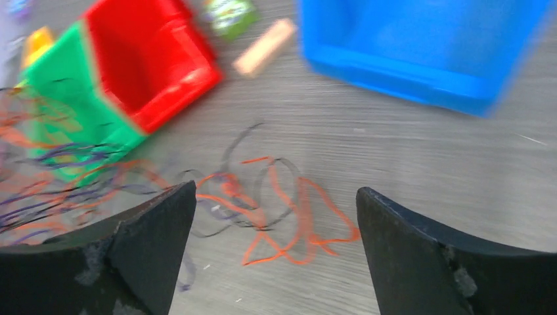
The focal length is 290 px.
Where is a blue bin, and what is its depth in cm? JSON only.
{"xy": [430, 52], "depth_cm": 26.1}
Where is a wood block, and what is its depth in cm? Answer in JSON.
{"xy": [267, 47], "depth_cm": 32.0}
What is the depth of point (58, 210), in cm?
42.2
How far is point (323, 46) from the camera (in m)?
0.242
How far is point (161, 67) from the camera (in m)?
0.401
